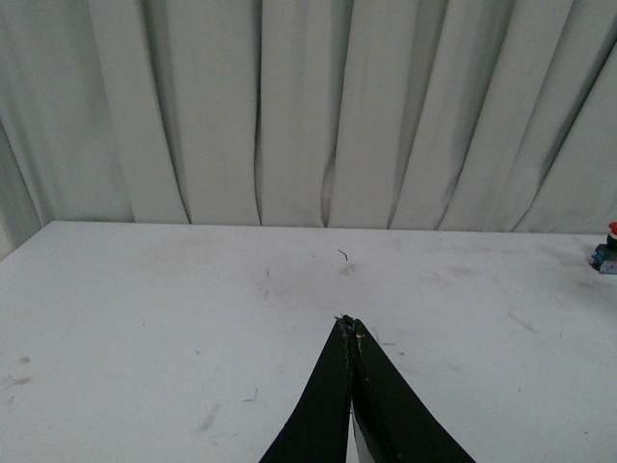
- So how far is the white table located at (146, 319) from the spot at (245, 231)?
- 238 millimeters
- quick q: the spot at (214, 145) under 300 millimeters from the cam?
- no
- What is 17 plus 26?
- It's 43.
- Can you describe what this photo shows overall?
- The photo shows a mostly bare, scuffed tabletop with a pleated curtain hanging behind it. Dark gripper fingers reach in from the bottom, and a small object is partly cut off at the right edge.
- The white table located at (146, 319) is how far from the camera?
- 470 millimeters
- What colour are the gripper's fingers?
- The gripper's fingers are black.
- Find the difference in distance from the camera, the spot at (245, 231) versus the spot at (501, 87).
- 137 millimeters
